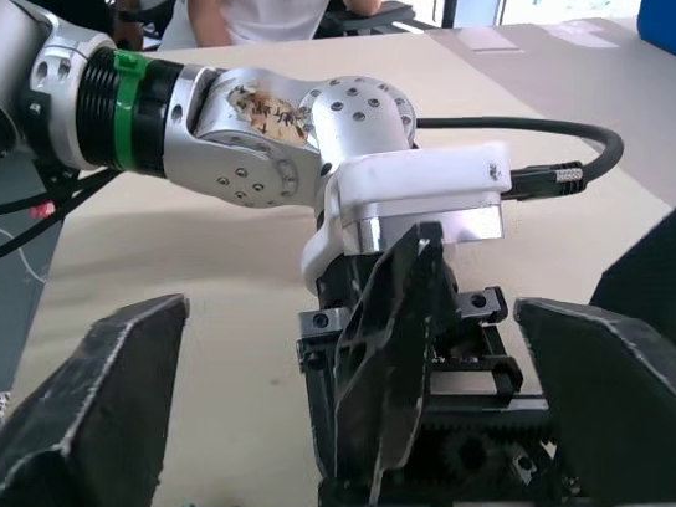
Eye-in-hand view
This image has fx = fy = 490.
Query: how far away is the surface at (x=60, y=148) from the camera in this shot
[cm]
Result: Roughly 21.9cm.
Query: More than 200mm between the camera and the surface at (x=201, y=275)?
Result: yes
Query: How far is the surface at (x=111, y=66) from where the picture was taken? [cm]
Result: The depth is 21.2cm.
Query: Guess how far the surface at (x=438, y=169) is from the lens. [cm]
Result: Somewhere near 13.9cm.
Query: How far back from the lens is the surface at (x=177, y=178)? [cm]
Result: Roughly 22.8cm from the viewpoint.
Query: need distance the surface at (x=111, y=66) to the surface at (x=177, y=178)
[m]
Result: Roughly 0.056m in a straight line.
